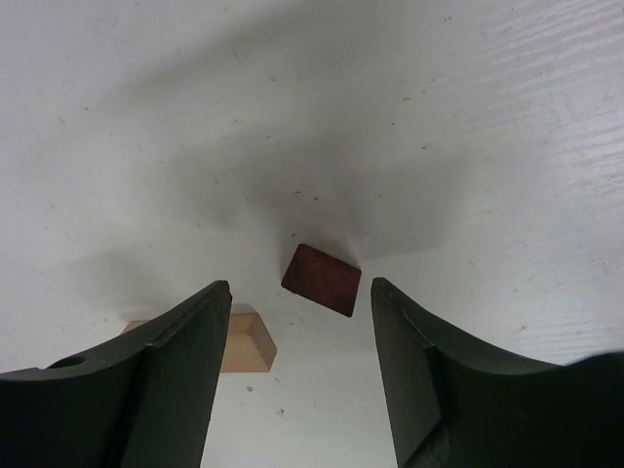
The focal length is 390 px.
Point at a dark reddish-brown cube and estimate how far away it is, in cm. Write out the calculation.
Pixel: (322, 278)
Edges: (290, 264), (356, 294)
Size in pixels = √((356 − 290)² + (294 − 264)²) = 72 px
Physical size ≈ 2.9 cm
Depth = focal length × physical size ÷ size in pixels = 390 × 2.9 ÷ 72 = 15.7 cm
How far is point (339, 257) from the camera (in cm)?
16.6
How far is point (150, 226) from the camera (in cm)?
18.3
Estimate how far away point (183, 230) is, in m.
0.179
